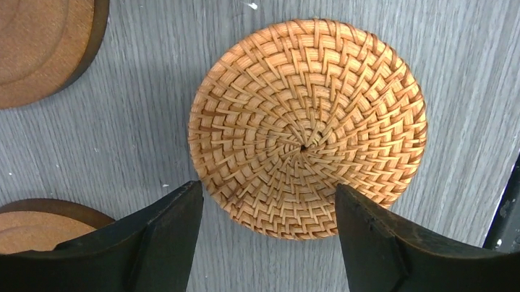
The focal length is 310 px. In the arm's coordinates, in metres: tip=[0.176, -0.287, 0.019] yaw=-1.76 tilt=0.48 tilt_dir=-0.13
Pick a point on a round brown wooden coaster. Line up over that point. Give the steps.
Round brown wooden coaster: at (35, 15)
Where the gripper would land: (268, 187)
Offset right in the picture ~ -0.088 m
Offset up in the picture ~ 0.077 m
Picture right, in the arm's axes = (cos(yaw), sin(yaw)) = (cos(-1.76), sin(-1.76)) = (-0.188, -0.982)
Picture up, in the arm's axes = (-sin(yaw), cos(yaw)) = (0.982, -0.188)
Move = offset right * picture right + offset up * picture up = -0.088 * (-0.188, -0.982) + 0.077 * (0.982, -0.188) = (0.092, 0.072) m
Target = tip + move = (0.176, -0.287) + (0.092, 0.072) = (0.268, -0.215) m
Distance to move = sqrt(0.092**2 + 0.072**2) = 0.117 m
Lined up already (within 0.02 m)? 0.117 >= 0.02, so no
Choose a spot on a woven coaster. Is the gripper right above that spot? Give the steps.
Woven coaster: at (308, 123)
Where the gripper would land: (268, 187)
Offset right in the picture ~ 0.018 m
Offset up in the picture ~ 0.032 m
Picture right, in the arm's axes = (cos(yaw), sin(yaw)) = (cos(-1.76), sin(-1.76)) = (-0.188, -0.982)
Picture up, in the arm's axes = (-sin(yaw), cos(yaw)) = (0.982, -0.188)
Move = offset right * picture right + offset up * picture up = 0.018 * (-0.188, -0.982) + 0.032 * (0.982, -0.188) = (0.028, -0.024) m
Target = tip + move = (0.176, -0.287) + (0.028, -0.024) = (0.204, -0.311) m
Distance to move = sqrt(0.028**2 + (-0.024)**2) = 0.037 m
Lined up (within 0.02 m)? 0.037 >= 0.02, so no
